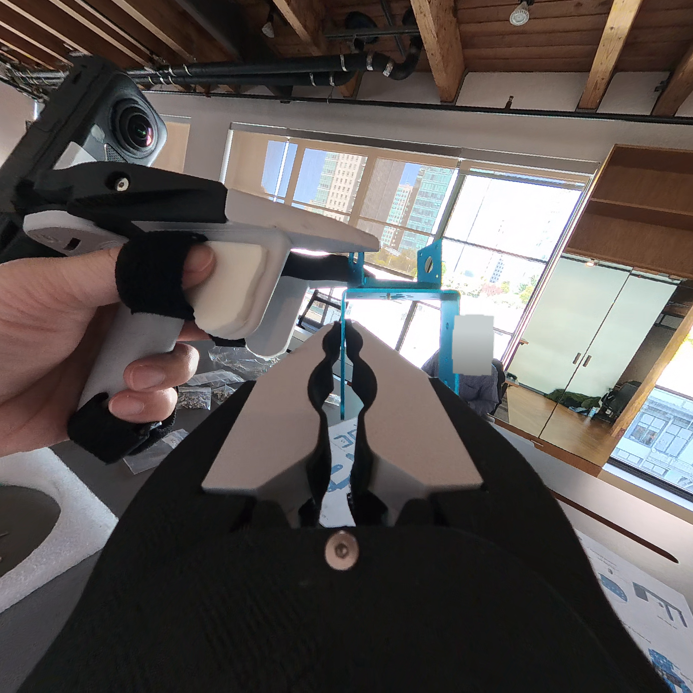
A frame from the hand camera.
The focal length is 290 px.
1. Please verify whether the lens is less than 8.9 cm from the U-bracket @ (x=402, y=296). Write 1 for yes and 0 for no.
0
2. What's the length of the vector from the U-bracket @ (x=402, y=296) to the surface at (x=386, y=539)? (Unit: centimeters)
11.8 cm
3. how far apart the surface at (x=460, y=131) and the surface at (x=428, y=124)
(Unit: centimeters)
36.1 cm
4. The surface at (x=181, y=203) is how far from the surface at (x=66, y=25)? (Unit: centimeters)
721.3 cm
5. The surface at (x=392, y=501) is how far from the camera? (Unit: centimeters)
7.1 cm
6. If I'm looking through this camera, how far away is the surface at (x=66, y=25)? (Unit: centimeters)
417.4 cm
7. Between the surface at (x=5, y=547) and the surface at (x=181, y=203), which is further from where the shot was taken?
the surface at (x=5, y=547)
